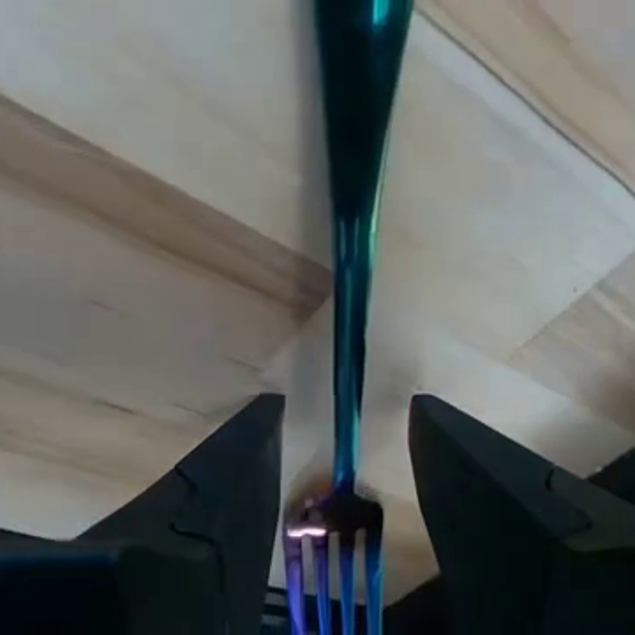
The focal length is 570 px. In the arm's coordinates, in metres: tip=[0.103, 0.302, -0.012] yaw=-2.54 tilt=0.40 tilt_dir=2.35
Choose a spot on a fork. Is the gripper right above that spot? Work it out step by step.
Fork: pixel (360, 25)
Going straight down, the gripper lands at: (353, 415)
Error right in the image: about -0.004 m
Error up in the image: about 0.068 m
Image right, in the arm's axes = (cos(yaw), sin(yaw)) = (cos(-2.54), sin(-2.54)) = (-0.824, -0.566)
Image up, in the arm's axes = (-sin(yaw), cos(yaw)) = (0.566, -0.824)
Move = error right * image right + error up * image up = -0.004 * (-0.824, -0.566) + 0.068 * (0.566, -0.824) = (0.042, -0.054) m
Goal = tip + move = (0.103, 0.302) + (0.042, -0.054) = (0.145, 0.248) m
Length of the move = sqrt(0.042^2 + (-0.054)^2) = 0.068 m
Lined up (within 0.02 m)? 0.068 >= 0.02, so no
